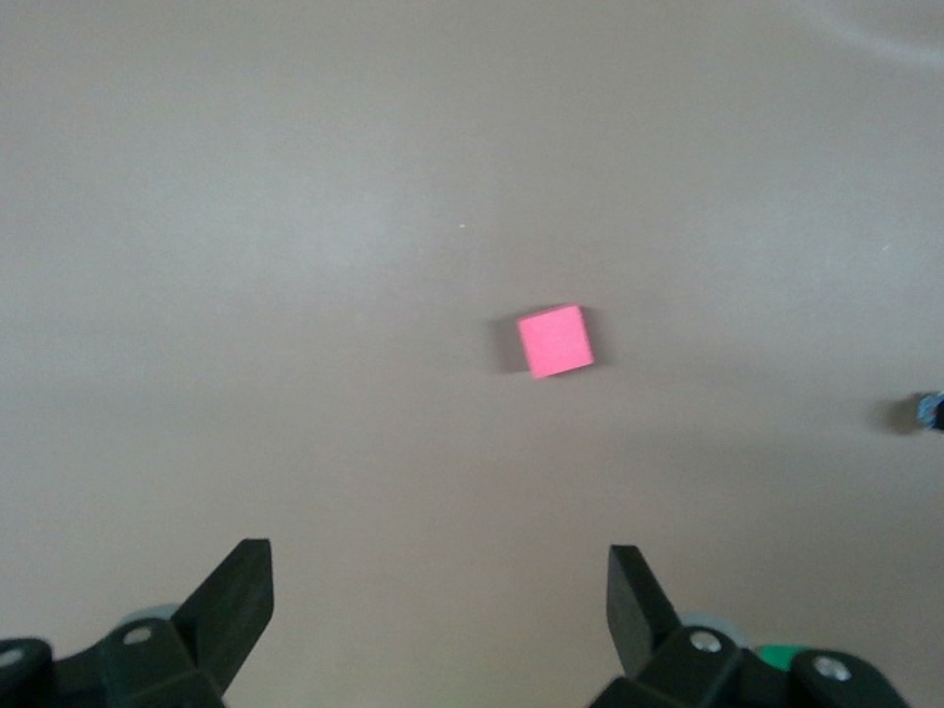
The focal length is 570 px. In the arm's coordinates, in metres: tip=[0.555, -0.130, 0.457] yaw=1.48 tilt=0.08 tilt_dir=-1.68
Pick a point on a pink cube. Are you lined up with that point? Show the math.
Pink cube: pixel (555, 339)
Where the gripper would land: (500, 380)
Gap right in the picture ≈ 0.057 m
Gap up in the picture ≈ 0.046 m
Picture right, in the arm's axes = (cos(yaw), sin(yaw)) = (cos(1.48), sin(1.48)) = (0.091, 0.996)
Picture up, in the arm's axes = (-sin(yaw), cos(yaw)) = (-0.996, 0.091)
Move = gap right * picture right + gap up * picture up = 0.057 * (0.091, 0.996) + 0.046 * (-0.996, 0.091) = (-0.041, 0.061) m
Goal = tip + move = (0.555, -0.130) + (-0.041, 0.061) = (0.514, -0.069) m
Length of the move = sqrt((-0.041)^2 + 0.061^2) = 0.073 m
Lined up (within 0.02 m)? 0.073 >= 0.02, so no
